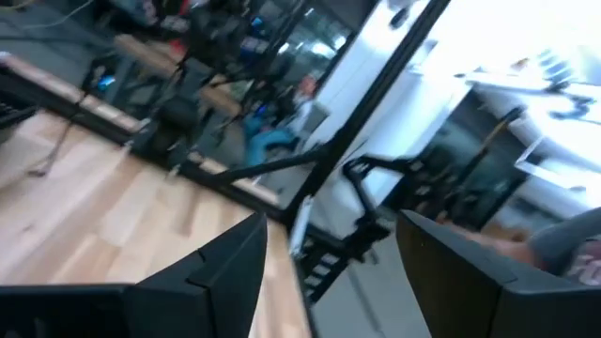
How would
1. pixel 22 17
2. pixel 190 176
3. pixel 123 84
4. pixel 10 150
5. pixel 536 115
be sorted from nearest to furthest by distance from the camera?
pixel 10 150 < pixel 190 176 < pixel 123 84 < pixel 22 17 < pixel 536 115

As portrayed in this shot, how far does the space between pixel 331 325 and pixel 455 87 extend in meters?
3.01

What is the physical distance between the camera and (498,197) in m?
4.46

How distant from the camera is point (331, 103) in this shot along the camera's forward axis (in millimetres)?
3830

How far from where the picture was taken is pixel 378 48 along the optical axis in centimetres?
386.6

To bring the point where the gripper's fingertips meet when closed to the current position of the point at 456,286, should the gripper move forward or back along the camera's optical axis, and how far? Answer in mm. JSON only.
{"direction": "back", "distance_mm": 38}

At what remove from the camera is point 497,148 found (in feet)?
14.15

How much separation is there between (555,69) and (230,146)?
3.39 m

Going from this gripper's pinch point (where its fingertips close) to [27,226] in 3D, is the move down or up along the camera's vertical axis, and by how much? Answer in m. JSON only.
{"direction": "down", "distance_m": 0.048}

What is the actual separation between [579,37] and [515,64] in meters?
0.64

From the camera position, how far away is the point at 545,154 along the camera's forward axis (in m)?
4.26

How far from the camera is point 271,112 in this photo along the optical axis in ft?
8.26

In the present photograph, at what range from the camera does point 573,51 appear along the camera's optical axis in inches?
109.58

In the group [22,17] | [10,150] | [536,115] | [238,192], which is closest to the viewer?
[10,150]

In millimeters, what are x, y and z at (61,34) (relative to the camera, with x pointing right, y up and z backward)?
(-2374, 1354, -2953)

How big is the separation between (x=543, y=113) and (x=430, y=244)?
5143 mm

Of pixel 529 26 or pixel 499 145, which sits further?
pixel 499 145

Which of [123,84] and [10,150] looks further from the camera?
[123,84]

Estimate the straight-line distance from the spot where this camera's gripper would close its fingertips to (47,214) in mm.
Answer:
461

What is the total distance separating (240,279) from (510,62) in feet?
13.63

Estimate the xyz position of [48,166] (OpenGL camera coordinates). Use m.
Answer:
(-0.407, 0.009, -0.480)

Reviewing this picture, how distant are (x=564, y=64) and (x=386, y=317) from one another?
2.99 m

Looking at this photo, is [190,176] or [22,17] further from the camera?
[22,17]

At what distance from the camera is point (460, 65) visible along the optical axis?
3.70 meters

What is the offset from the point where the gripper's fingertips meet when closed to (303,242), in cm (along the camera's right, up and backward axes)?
(-0.9, -18.3, -76.4)

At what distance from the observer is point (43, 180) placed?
452 mm

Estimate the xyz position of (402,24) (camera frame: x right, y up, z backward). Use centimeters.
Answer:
(124.9, 186.1, -381.8)
